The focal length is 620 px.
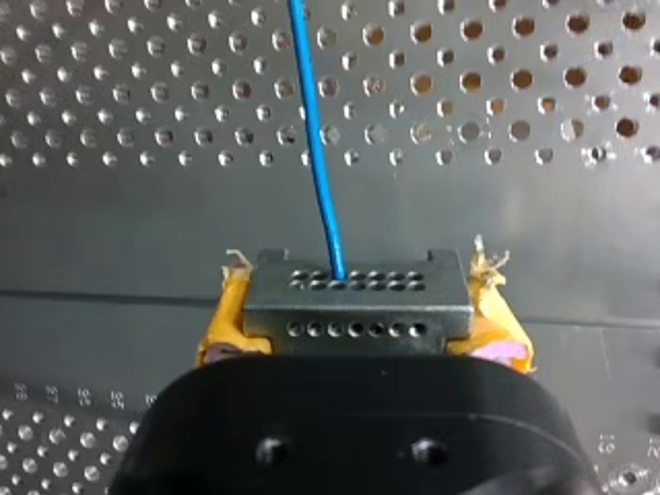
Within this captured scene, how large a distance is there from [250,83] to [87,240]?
11.7cm

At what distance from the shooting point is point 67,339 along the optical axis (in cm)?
33.0

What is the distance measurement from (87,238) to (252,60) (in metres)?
0.123

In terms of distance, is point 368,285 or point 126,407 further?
point 126,407

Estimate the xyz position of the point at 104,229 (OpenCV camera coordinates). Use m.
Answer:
(-0.112, -0.009, 0.311)

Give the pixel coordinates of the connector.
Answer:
(353, 304)

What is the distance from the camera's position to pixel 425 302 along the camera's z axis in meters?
0.115

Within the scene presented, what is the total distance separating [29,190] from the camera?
319mm

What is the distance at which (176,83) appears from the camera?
28.6 cm

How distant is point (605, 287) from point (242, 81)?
0.180m

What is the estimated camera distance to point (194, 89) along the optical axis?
11.26 inches

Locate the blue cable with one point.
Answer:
[312, 133]

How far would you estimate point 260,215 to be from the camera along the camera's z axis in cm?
28.7

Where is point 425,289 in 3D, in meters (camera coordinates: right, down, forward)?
(0.019, 0.008, 0.119)

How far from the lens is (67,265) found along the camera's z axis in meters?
0.321

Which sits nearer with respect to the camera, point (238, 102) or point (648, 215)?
point (648, 215)

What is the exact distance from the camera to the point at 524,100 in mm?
247

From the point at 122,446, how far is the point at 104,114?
172 mm

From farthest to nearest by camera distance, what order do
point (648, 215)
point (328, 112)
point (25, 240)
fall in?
point (25, 240) → point (328, 112) → point (648, 215)

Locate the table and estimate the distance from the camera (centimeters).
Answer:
[562,93], 24.3 centimeters
